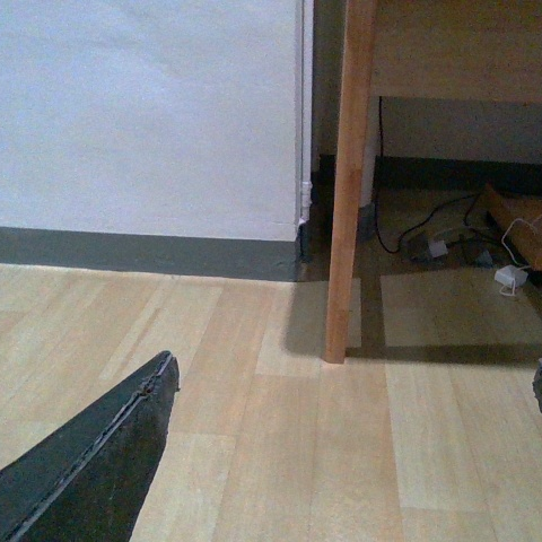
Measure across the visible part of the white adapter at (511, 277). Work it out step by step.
True size ≈ 7.0 cm
Edge pixels: (497, 270), (523, 283)
Apparent size = √((523 - 497)² + (283 - 270)²) = 29 px
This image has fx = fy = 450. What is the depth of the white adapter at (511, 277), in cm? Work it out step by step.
Depth = focal length · true size / apparent size = 450 · 7.0 / 29 = 108.6 cm
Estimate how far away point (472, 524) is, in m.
0.59
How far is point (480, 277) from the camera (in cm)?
114.4
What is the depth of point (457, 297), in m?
1.06
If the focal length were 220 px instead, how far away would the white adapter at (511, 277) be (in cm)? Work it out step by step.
Depth = focal length · true size / apparent size = 220 · 7.0 / 29 = 53.1 cm
